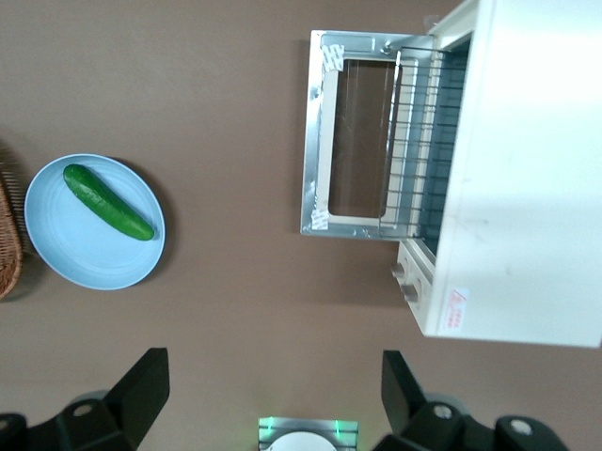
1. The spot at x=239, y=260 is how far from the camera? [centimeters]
about 61.3 centimeters
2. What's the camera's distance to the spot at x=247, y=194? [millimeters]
about 581 millimeters
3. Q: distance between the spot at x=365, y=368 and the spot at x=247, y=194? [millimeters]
about 385 millimeters
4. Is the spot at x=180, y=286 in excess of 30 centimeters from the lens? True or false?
true
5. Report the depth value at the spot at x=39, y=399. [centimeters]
about 70.2 centimeters
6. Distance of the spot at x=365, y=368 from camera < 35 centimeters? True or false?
false
